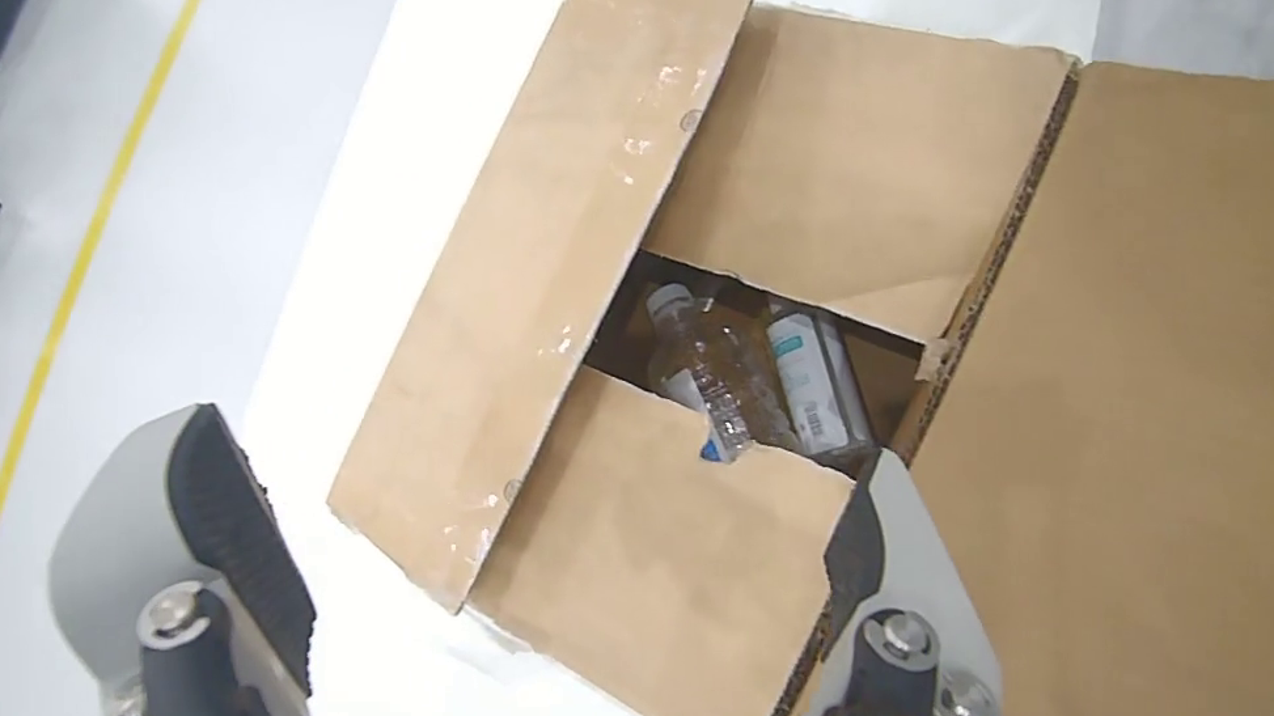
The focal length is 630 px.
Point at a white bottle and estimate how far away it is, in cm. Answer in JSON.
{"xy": [820, 388], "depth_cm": 35.9}
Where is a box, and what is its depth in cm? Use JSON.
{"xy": [1151, 291], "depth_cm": 18.8}
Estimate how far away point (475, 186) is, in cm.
32.6
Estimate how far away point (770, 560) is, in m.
0.239
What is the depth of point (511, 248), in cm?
30.4
